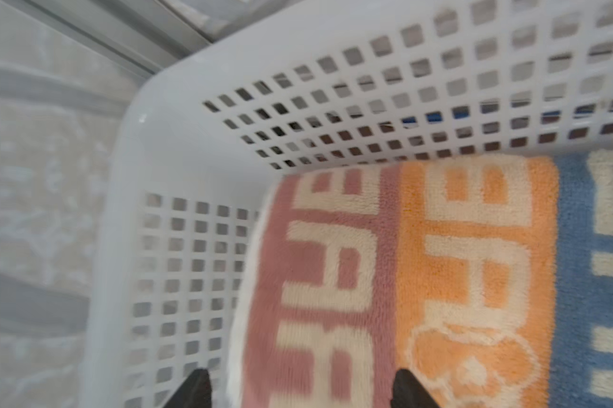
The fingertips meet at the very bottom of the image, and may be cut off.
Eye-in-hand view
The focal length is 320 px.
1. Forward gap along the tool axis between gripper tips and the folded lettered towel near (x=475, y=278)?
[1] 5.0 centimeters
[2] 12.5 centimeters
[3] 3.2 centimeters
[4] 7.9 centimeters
1
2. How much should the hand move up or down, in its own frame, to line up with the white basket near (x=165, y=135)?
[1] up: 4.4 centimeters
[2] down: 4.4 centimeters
1
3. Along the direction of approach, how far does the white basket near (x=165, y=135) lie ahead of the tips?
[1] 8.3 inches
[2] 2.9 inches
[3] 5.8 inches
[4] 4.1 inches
4
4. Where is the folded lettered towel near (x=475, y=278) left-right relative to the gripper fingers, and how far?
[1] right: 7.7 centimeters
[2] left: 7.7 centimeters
1
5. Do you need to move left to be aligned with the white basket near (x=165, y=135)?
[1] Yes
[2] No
1
